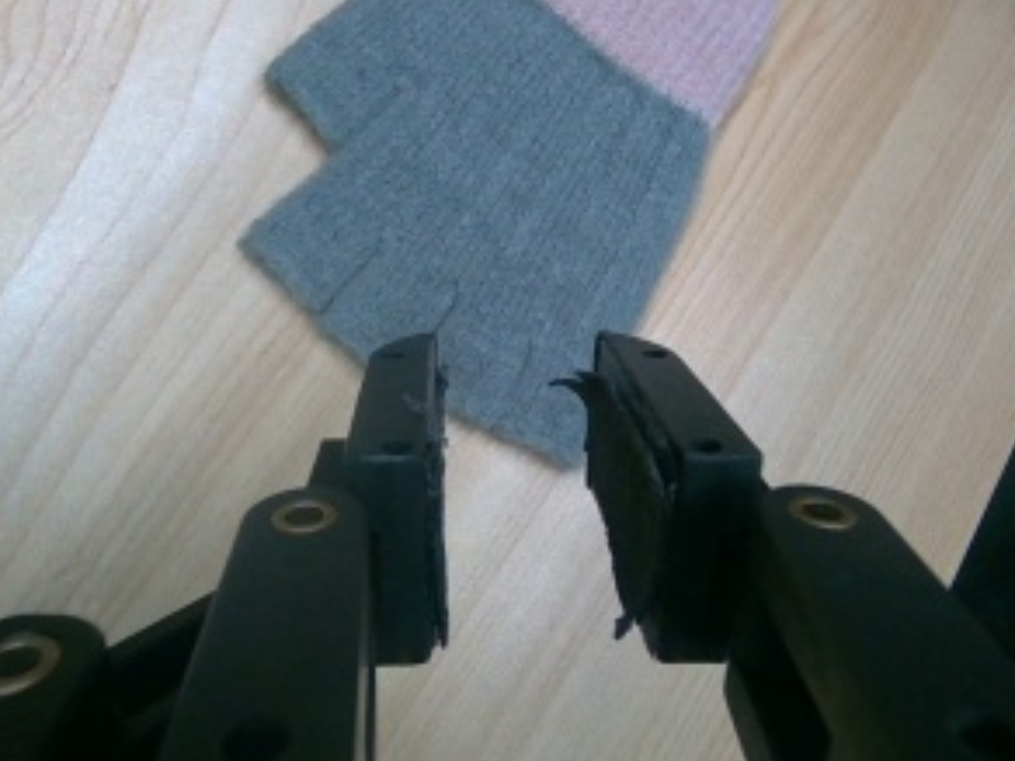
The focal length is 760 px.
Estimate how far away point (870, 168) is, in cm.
22.2
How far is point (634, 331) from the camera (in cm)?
19.5
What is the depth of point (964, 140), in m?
0.232
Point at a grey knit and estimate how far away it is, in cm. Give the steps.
Position in the image: (477, 231)
Edges: (313, 124), (654, 281)
Span in the image = √((654 − 313)² + (281 − 124)²) = 375 px
Real span ≈ 9.4 cm
Depth = focal length × real span / span in the image = 760 × 9.4 / 375 = 19.1 cm
